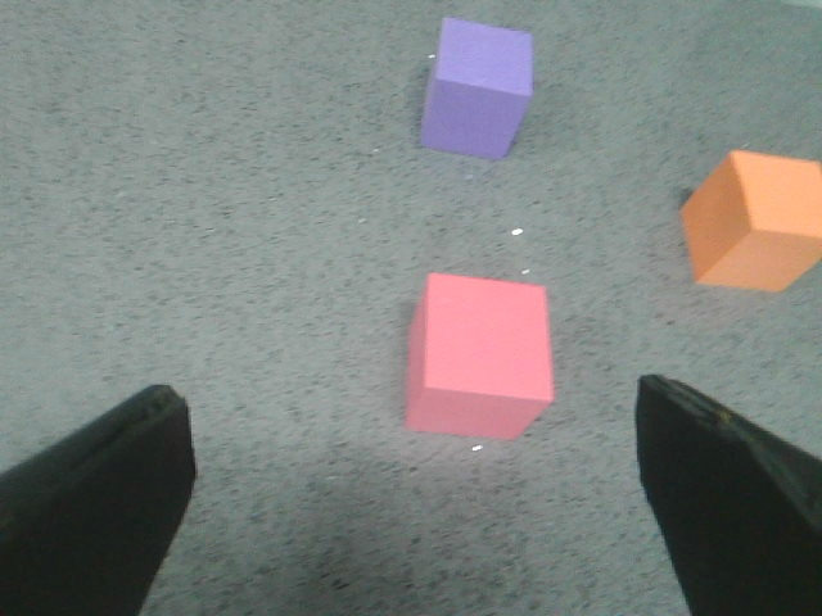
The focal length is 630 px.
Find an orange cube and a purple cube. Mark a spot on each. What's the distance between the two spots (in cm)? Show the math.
Orange cube: pixel (752, 221), depth ≈ 36.5 cm
Purple cube: pixel (480, 84), depth ≈ 38.9 cm
Difference across the image ≈ 17.6 cm
Depth difference = 38.9 - 36.5 = 2.4 cm
Straight-line distance = √(difference across the image² + depth difference²) = √(17.6² + 2.4²) = 17.8 cm
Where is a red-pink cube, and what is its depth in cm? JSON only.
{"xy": [480, 371], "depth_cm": 28.8}
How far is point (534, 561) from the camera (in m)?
0.31
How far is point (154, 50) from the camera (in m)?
0.44
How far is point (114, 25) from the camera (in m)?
0.45
